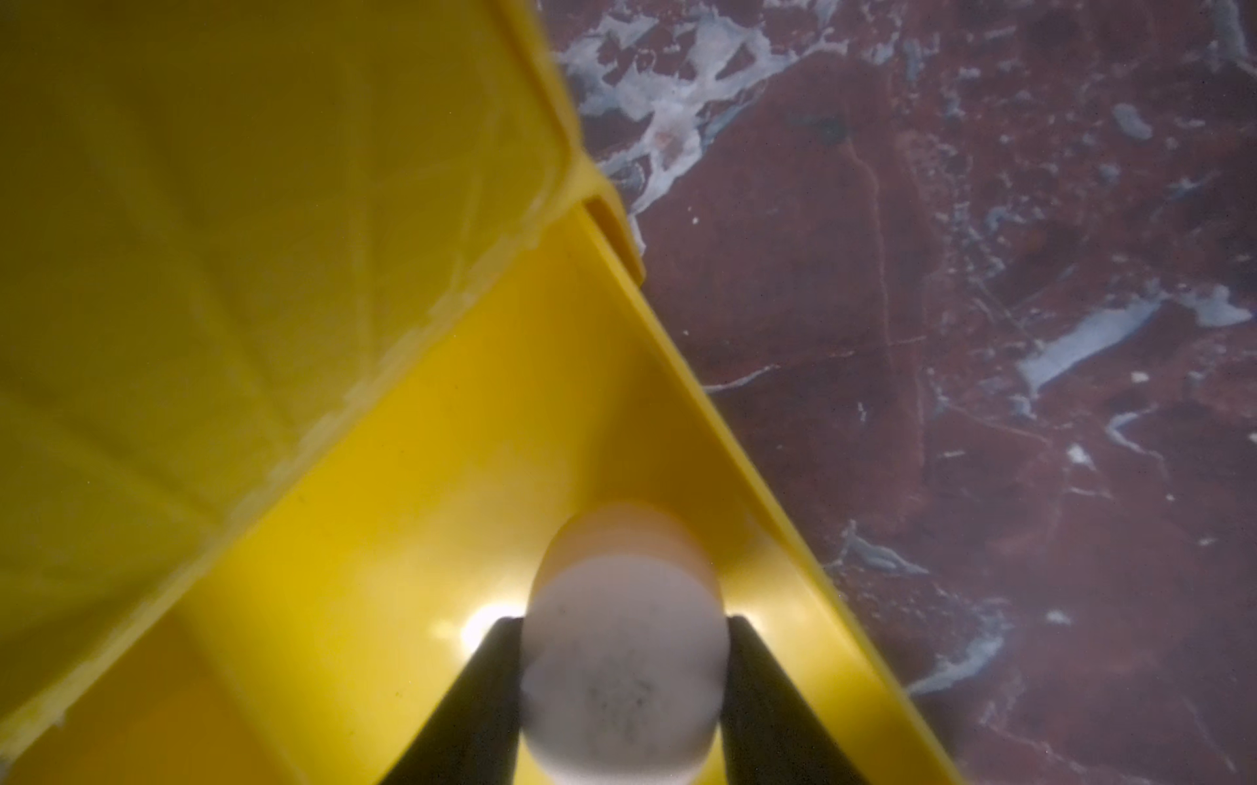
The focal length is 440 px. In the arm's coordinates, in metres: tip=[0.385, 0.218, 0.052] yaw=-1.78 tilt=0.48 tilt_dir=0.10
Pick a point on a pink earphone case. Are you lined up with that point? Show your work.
Pink earphone case: at (622, 653)
Spot straight below the gripper: (619, 637)
Gap right in the image ≈ 0.003 m
Gap up in the image ≈ 0.005 m (measured in the arm's xy plane; from this camera angle, the point appears below the landing spot)
Image right, in the arm's axes = (cos(yaw), sin(yaw)) = (cos(-1.78), sin(-1.78)) = (-0.208, -0.978)
Image up, in the arm's axes = (-sin(yaw), cos(yaw)) = (0.978, -0.208)
Move = gap right · image right + gap up · image up = 0.003 · (-0.208, -0.978) + 0.005 · (0.978, -0.208) = (0.004, -0.004) m
Goal = tip + move = (0.385, 0.218) + (0.004, -0.004) = (0.389, 0.214) m
Distance to move = √(0.004² + (-0.004)²) = 0.006 m
Lined up (within 0.02 m)? 0.006 < 0.02, so yes
